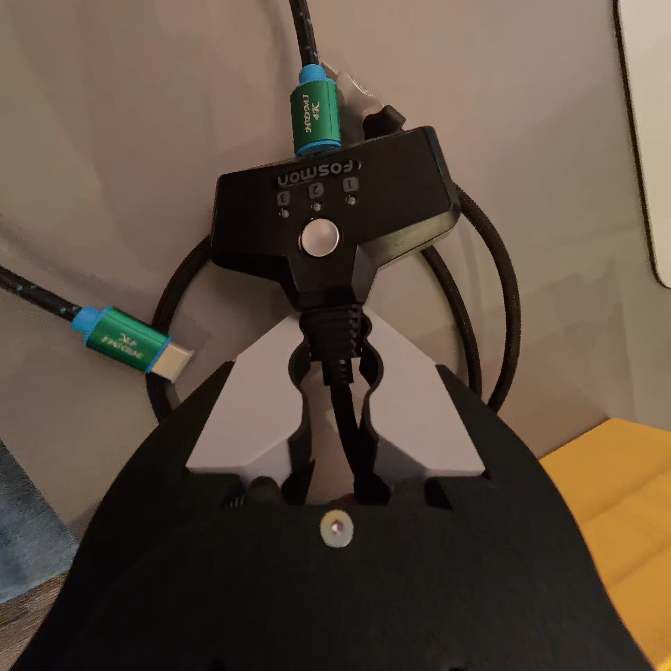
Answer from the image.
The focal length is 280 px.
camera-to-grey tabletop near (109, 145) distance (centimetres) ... 12.4
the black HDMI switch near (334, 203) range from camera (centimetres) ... 10.4
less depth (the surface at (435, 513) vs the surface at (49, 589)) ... surface at (435, 513)
